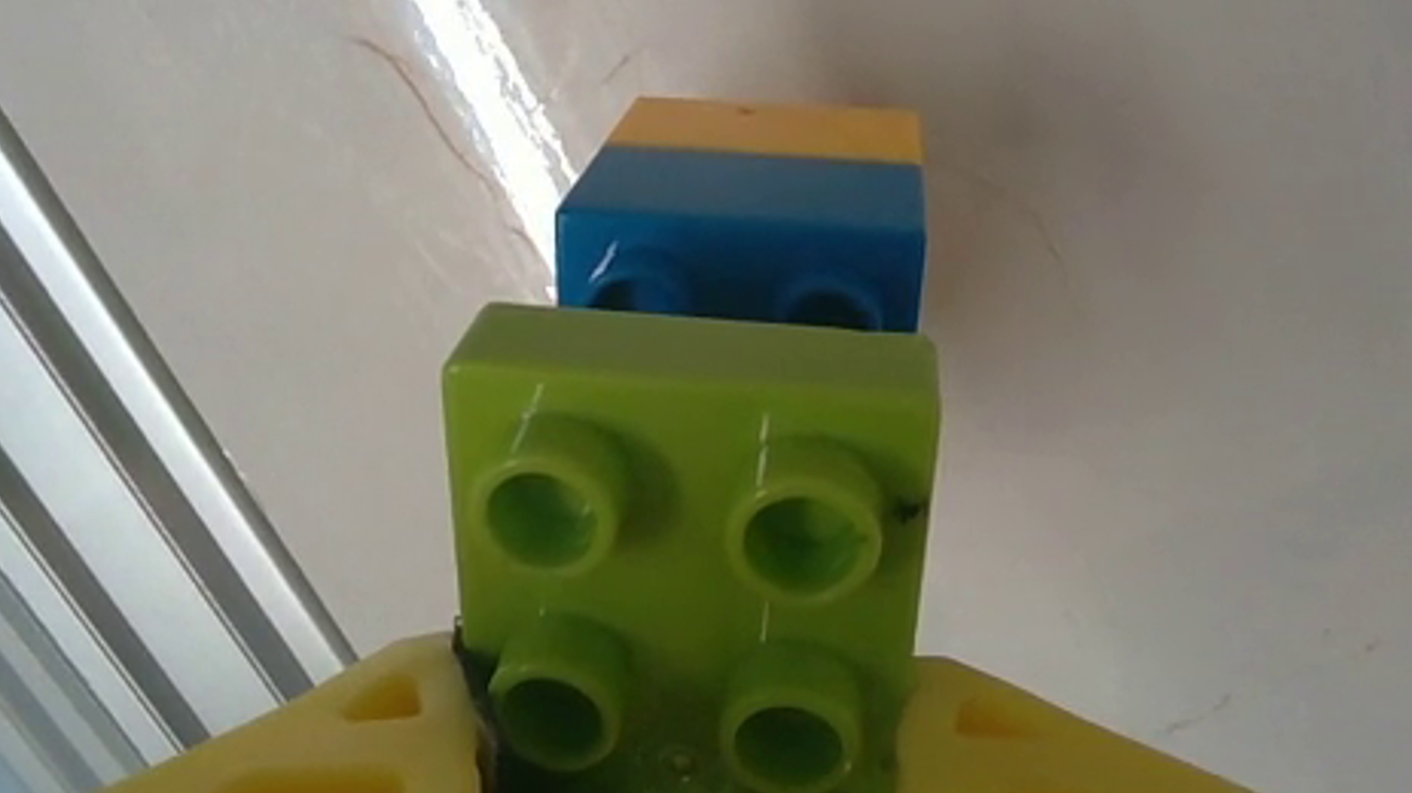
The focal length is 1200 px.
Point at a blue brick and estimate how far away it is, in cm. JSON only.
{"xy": [760, 233], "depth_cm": 10.3}
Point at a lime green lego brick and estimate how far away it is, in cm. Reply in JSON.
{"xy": [690, 471], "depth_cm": 7.8}
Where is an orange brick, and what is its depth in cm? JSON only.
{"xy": [776, 126], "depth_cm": 12.9}
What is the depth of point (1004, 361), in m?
0.184
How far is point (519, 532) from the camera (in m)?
0.079
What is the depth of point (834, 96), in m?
0.172
